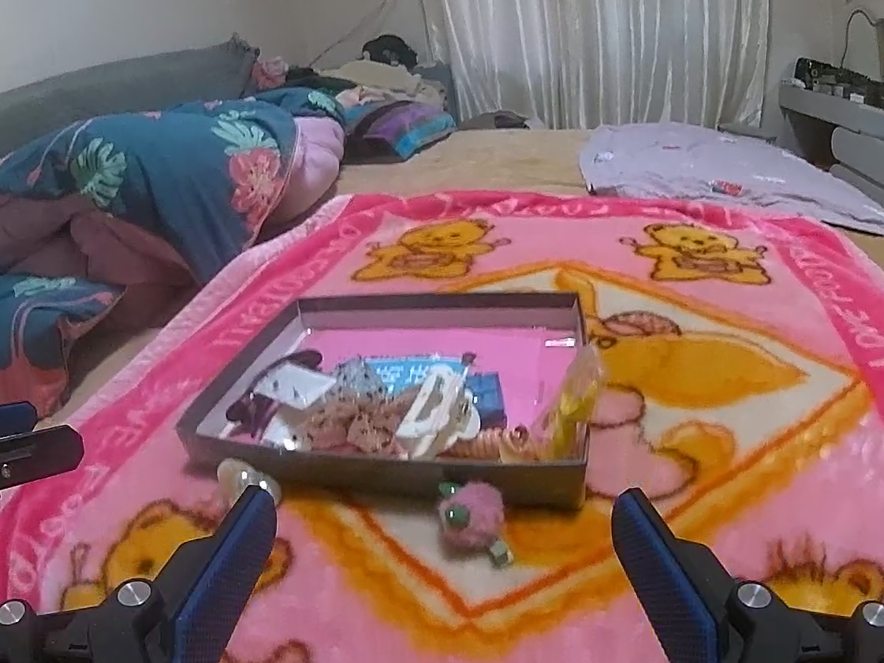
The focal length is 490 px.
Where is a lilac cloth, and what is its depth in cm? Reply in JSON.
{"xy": [792, 188], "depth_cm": 75.6}
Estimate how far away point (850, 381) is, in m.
0.327
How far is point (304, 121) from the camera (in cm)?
106.5
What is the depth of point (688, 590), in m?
0.078
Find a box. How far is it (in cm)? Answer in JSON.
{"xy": [524, 337], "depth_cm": 45.2}
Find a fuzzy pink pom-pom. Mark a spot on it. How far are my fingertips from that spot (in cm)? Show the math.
Where the fingertips would meet: pixel (447, 500), depth: about 12.9 cm
Fuzzy pink pom-pom: pixel (485, 504), depth: about 26.4 cm
Forward = object depth - fingertip depth = 26.4 - 12.9 = 13.5 cm
Right of the fingertips: about 2.3 cm
Down from the fingertips: about 4.1 cm
Total distance = sqrt(forward^2 + right^2 + down^2) = sqrt(13.5^2 + 2.3^2 + 4.1^2) = 14.3 cm
